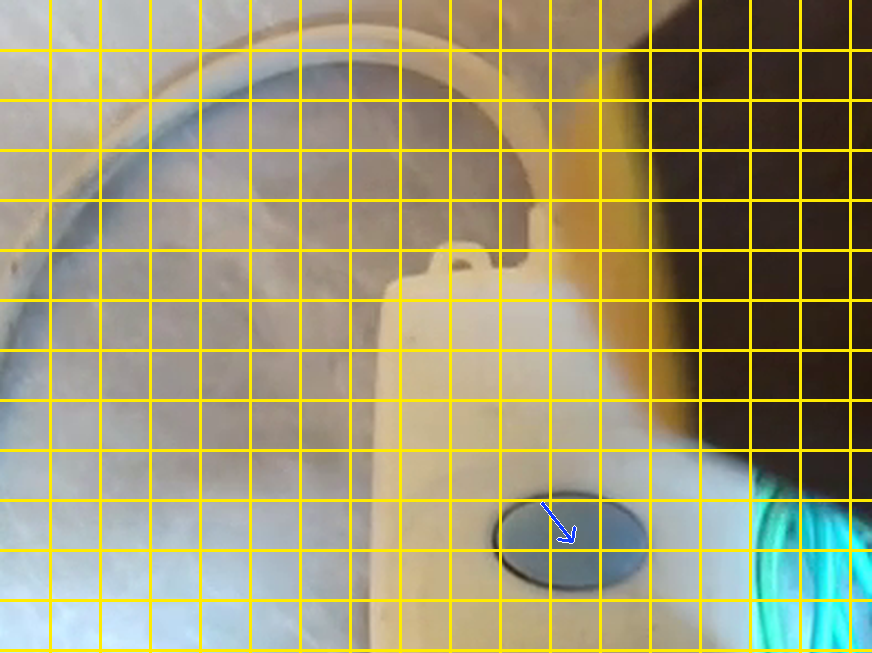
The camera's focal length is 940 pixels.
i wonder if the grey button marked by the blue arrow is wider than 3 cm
Nope
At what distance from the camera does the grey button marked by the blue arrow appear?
11.0 cm
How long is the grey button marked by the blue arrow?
1.9 cm
